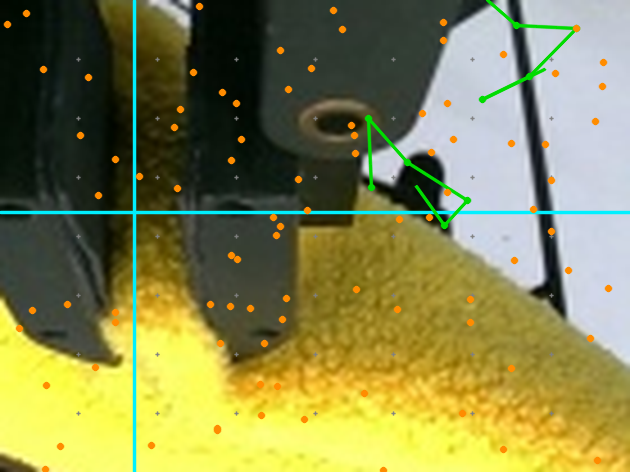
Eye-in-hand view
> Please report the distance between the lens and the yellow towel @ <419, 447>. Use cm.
Close to 11.4 centimetres.
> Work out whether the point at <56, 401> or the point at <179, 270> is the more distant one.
I think the point at <56, 401>.
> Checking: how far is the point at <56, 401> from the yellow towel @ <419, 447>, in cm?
Estimated: 4.5 centimetres.
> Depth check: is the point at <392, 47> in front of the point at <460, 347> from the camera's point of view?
Yes.
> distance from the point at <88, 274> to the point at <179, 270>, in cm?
They're about 1.1 centimetres apart.
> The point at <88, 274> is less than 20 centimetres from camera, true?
Yes.
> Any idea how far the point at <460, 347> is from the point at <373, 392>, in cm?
The distance is about 1.4 centimetres.
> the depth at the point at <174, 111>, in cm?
About 9.6 centimetres from the camera.
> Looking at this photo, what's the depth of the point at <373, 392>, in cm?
It's roughly 10.9 centimetres from the lens.
